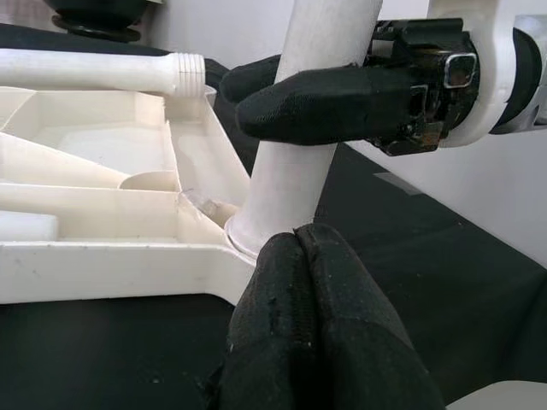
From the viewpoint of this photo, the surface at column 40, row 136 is 31.1cm away.
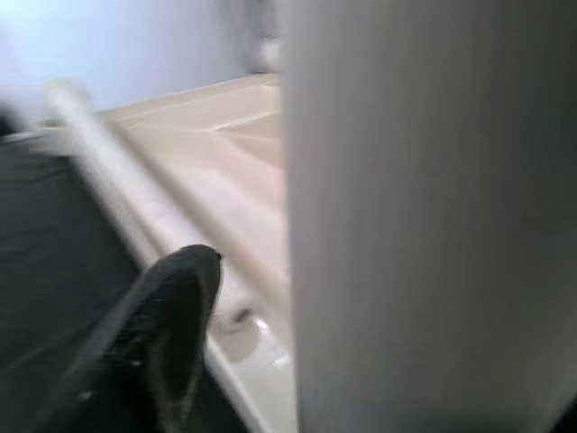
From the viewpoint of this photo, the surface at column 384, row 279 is 5.8cm away.
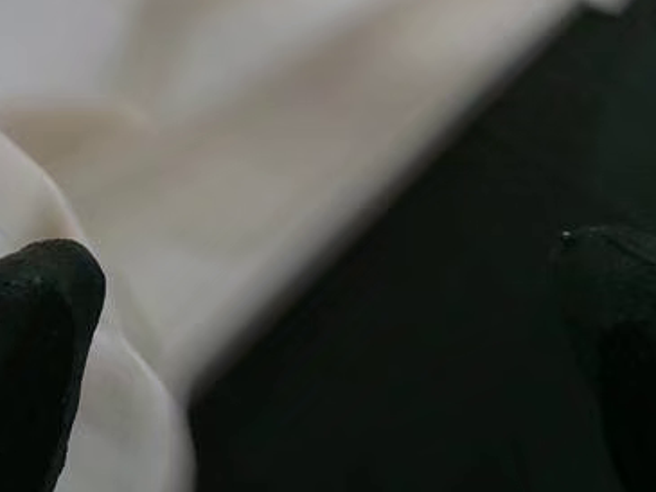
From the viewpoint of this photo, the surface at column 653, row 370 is 8.0cm away.
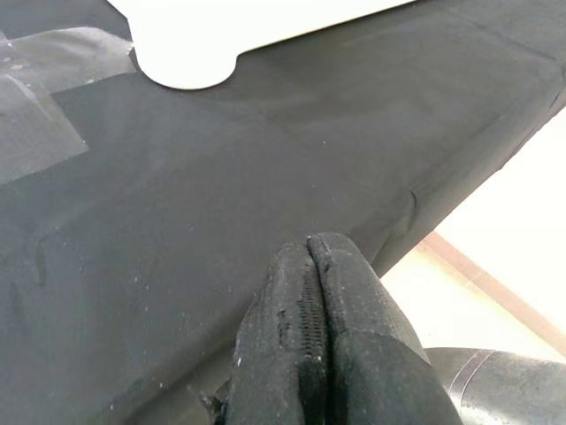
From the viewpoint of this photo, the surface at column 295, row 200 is 18.1cm away.
